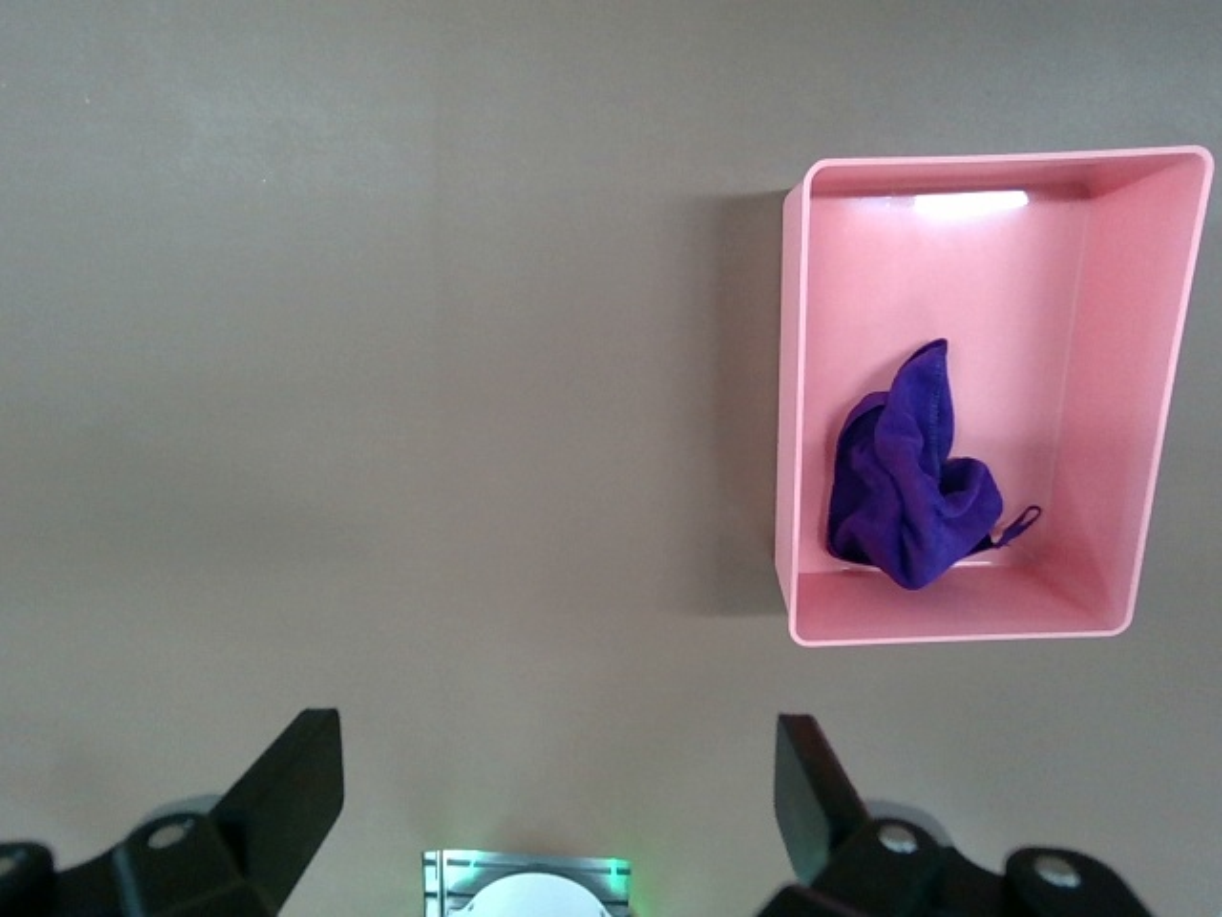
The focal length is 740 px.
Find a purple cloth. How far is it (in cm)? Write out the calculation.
Location: (913, 507)
Endpoints: (862, 399), (952, 561)
Size in pixels = sqrt((952 - 862)^2 + (561 - 399)^2) = 185 px
True size ≈ 13.2 cm
Distance from the camera = focal length * true size / size in pixels = 740 * 13.2 / 185 = 52.8 cm
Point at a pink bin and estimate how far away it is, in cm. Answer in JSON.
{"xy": [1051, 262], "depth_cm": 53.6}
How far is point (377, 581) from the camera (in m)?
0.612
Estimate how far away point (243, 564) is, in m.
0.609
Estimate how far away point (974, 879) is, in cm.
10.3
